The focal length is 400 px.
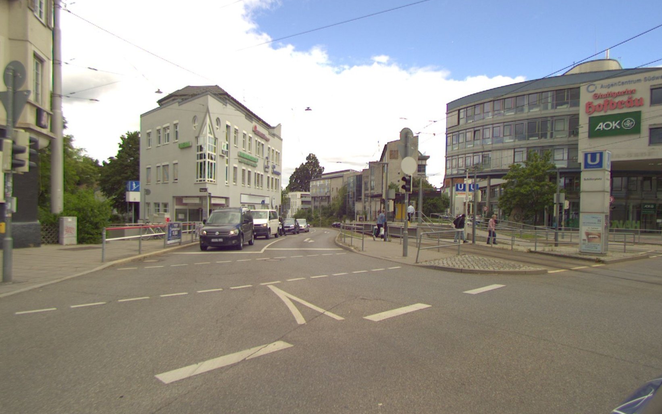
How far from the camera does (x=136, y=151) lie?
4649cm

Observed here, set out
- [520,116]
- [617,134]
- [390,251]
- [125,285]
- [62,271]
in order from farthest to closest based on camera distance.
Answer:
[520,116]
[617,134]
[390,251]
[62,271]
[125,285]

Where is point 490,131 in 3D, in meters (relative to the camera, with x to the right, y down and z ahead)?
(21.69, -9.92, 56.67)

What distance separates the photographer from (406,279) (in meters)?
8.96

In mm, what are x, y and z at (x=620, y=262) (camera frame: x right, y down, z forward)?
(9483, 1746, 13841)

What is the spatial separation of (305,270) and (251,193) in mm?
29499

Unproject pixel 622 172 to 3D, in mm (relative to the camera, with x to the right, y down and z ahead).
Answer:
(34775, -3992, 50530)

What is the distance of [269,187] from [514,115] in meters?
33.1

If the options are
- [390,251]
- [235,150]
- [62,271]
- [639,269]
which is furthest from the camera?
[235,150]

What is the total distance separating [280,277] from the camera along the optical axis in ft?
29.3

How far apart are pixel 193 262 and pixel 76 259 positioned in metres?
3.69

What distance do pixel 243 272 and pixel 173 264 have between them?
2.67 metres

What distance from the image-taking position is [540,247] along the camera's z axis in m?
19.2

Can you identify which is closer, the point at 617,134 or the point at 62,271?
the point at 62,271

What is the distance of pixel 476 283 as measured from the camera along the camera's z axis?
8.69 metres

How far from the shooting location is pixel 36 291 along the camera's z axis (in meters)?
6.92

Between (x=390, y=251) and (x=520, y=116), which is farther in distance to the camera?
(x=520, y=116)

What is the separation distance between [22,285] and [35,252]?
726 centimetres

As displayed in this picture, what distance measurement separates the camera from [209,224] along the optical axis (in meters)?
16.4

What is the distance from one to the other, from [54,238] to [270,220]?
12.4 metres

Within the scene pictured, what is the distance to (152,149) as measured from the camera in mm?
36246

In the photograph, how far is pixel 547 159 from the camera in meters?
46.4

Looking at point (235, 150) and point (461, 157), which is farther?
point (461, 157)
